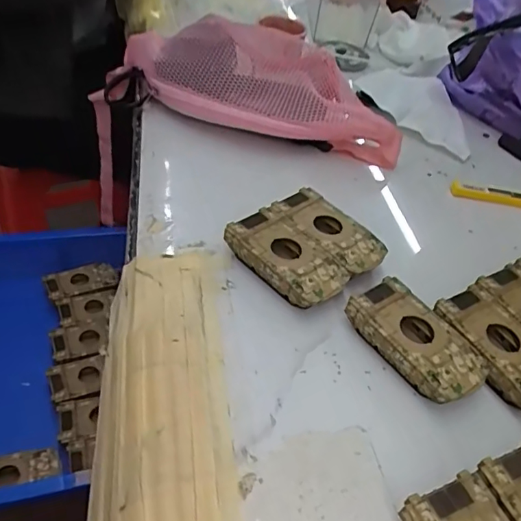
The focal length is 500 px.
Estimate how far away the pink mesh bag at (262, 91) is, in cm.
54.6
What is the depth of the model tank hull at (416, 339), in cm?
35.3
